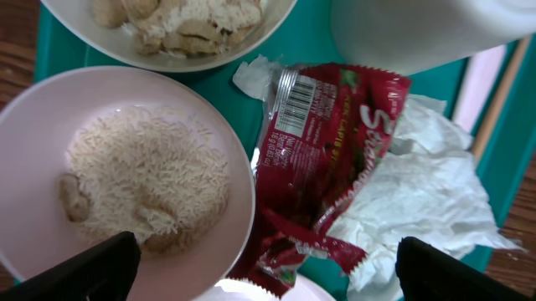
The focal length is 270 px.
**Which of the red shiny wrapper or the rice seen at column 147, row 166 does not have the other one to its right, from the camera's view?**
the red shiny wrapper

**Would panning the wrist camera slightly right bring the rice nearer the image centre?**
no

**If the bowl seen at column 60, row 104 swapped spots with whatever lies at the centre of the frame, would the centre item head right or left?**
left

